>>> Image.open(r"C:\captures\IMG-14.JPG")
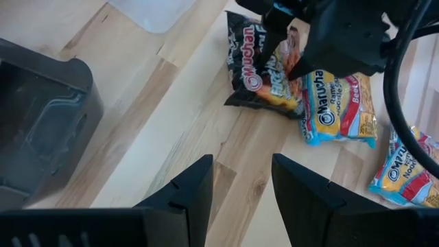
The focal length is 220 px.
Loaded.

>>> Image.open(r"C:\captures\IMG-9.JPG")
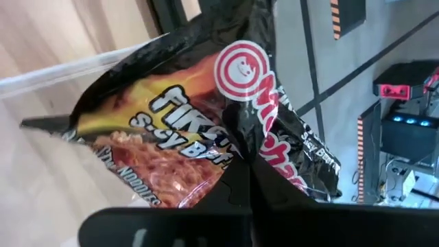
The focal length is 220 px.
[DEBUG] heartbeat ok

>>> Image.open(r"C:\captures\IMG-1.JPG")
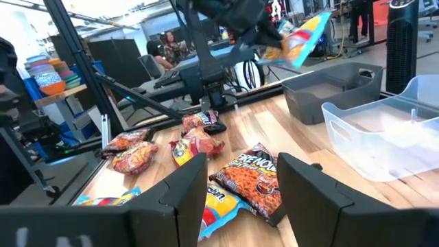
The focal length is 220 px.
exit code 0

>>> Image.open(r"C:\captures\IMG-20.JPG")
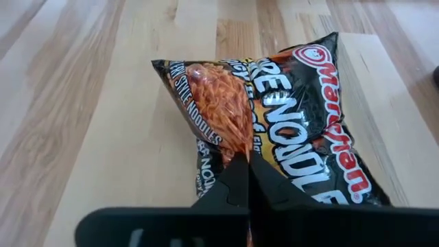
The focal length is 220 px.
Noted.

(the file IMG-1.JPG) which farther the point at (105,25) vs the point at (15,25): The point at (105,25)
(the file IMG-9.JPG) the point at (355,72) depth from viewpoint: 2023 mm
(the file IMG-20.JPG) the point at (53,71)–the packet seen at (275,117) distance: 148 mm
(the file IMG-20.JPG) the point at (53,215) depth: 106 mm
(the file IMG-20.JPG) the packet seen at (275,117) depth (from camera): 107 mm
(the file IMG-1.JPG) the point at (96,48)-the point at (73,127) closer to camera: The point at (73,127)
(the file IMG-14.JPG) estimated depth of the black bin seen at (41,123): 245 mm
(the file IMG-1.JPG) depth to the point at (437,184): 271 mm
